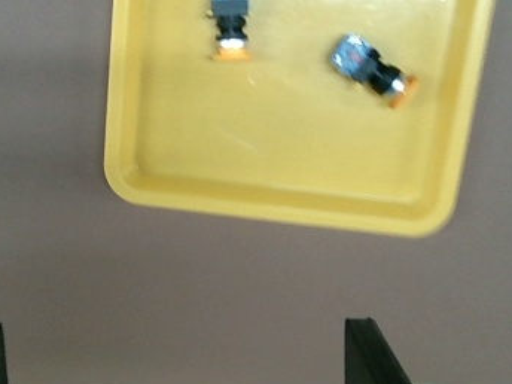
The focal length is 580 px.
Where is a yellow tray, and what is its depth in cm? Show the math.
Pixel: (285, 142)
Endpoints: (109, 57), (476, 98)
Size in pixels = √((476 − 109)² + (98 − 57)²) = 369 px
Real size ≈ 33.4 cm
Depth = focal length × real size / size in pixels = 580 × 33.4 / 369 = 52.5 cm
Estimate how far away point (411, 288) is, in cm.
57.9
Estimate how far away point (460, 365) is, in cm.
59.2
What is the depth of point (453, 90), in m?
0.52
